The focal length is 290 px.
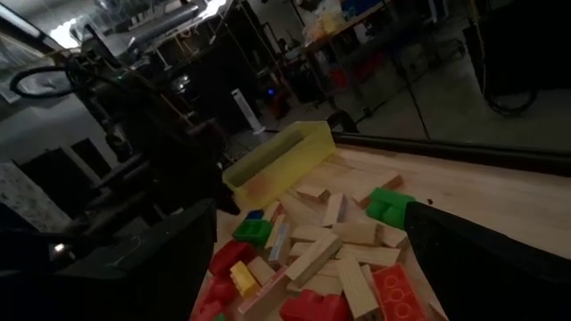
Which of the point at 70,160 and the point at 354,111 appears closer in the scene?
the point at 354,111

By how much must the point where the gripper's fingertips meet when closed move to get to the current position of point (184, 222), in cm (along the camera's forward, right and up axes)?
(-2.6, -4.0, 0.1)

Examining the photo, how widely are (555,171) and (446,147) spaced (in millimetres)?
134

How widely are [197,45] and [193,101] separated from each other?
86.7 cm

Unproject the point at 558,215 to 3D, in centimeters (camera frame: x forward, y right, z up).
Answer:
(26.4, 24.9, -4.9)

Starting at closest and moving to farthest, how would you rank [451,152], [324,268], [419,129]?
1. [324,268]
2. [451,152]
3. [419,129]

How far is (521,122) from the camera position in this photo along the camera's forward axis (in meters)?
1.806

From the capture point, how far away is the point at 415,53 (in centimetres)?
359.7

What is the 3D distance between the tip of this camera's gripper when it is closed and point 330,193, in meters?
0.406

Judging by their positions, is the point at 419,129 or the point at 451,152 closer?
the point at 451,152

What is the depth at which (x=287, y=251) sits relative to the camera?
0.413m

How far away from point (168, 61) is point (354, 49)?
9.748 feet

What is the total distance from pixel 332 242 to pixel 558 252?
0.204 m

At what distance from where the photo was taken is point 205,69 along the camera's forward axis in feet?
15.230

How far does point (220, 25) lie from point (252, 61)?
2.379 feet

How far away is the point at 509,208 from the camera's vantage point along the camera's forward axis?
0.972 feet

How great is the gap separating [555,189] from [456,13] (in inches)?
158.52

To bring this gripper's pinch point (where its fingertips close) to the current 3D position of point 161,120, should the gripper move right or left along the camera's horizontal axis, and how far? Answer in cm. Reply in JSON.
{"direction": "left", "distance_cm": 17.2}

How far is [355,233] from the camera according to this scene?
35.6 centimetres

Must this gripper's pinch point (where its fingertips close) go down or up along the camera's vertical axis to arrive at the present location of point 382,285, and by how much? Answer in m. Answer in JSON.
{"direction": "down", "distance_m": 0.097}

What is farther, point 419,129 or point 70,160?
point 70,160

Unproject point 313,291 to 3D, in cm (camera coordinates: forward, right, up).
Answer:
(30.7, 2.8, -13.7)

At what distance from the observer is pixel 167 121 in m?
0.380

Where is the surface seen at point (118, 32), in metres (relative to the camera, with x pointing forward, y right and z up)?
(4.126, -2.437, 1.869)

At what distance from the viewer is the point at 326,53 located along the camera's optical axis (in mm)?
3405

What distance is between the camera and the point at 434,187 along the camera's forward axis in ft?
1.256

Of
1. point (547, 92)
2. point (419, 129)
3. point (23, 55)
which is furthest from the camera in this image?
point (23, 55)
